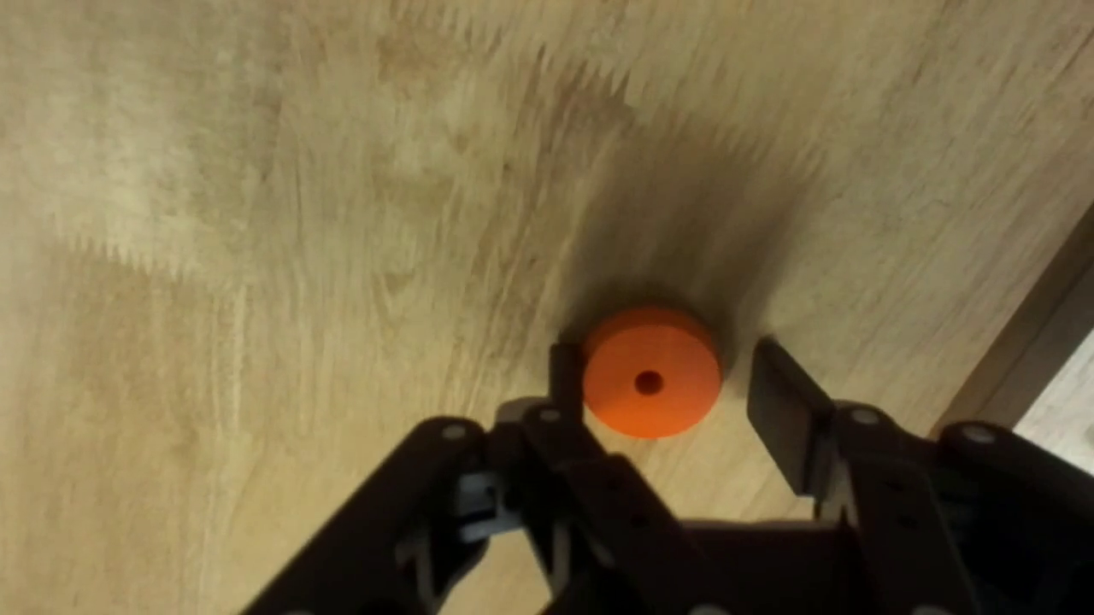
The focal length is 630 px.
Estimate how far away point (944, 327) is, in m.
0.16
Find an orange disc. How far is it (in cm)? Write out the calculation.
Pixel: (651, 355)
Endpoints: (652, 307), (652, 437)
Span in the image = 437 - 307 = 130 px
Actual span: about 3.4 cm
Distance = focal length * actual span / span in the image = 630 * 3.4 / 130 = 16.5 cm
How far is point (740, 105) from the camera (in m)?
0.14
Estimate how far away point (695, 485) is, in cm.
19.0
